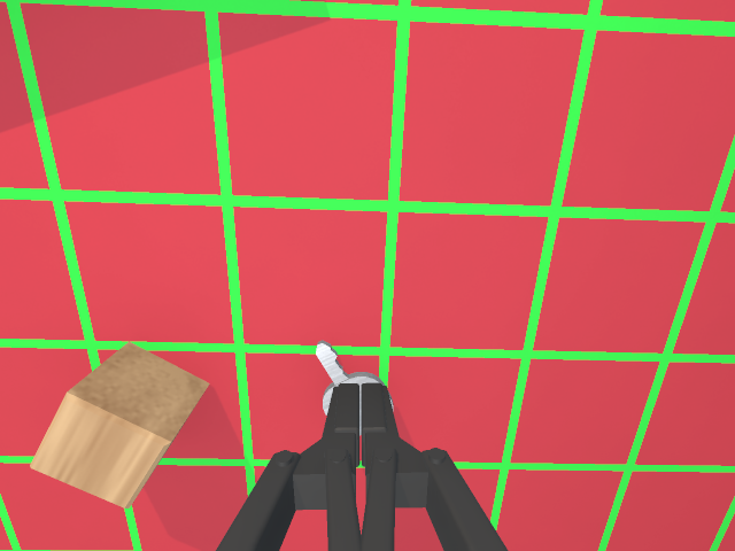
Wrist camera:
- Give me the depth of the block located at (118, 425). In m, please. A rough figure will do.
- 0.11 metres
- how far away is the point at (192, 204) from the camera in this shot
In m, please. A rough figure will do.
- 0.12 metres
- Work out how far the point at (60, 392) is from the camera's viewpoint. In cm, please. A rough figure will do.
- 15 centimetres
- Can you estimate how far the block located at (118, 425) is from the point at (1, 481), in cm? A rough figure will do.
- 11 centimetres
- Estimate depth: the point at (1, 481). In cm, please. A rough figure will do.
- 16 centimetres
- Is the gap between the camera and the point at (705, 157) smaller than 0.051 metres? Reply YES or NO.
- NO
